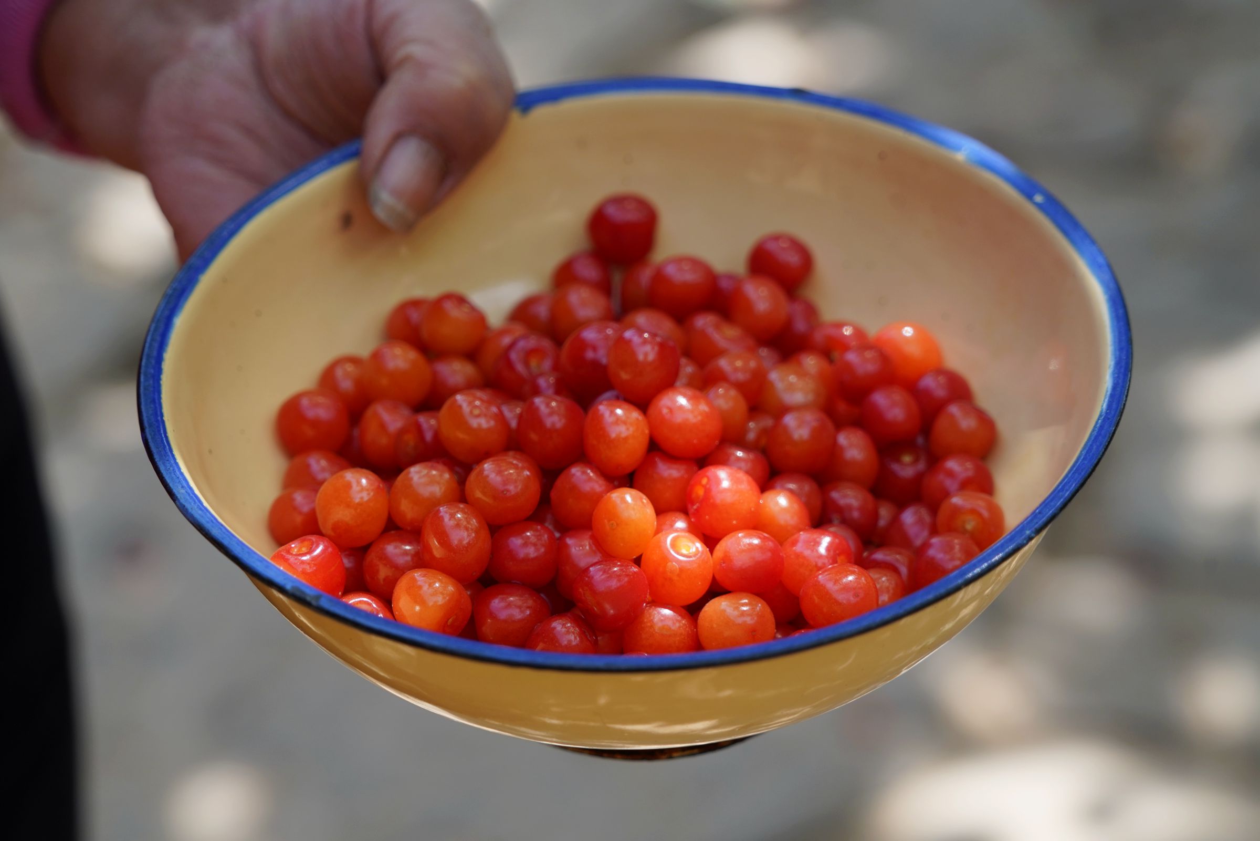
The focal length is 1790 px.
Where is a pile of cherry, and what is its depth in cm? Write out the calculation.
Location: (637, 458)
Opposite edges: (284, 478), (994, 438)
Size in pixels = sqrt((994 - 284)^2 + (478 - 438)^2) = 711 px
Physical size ≈ 13.1 cm
Distance = focal length * physical size / size in pixels = 1790 * 13.1 / 711 = 33.0 cm
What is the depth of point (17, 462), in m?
0.38
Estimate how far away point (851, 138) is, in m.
0.36
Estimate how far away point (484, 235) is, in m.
0.37
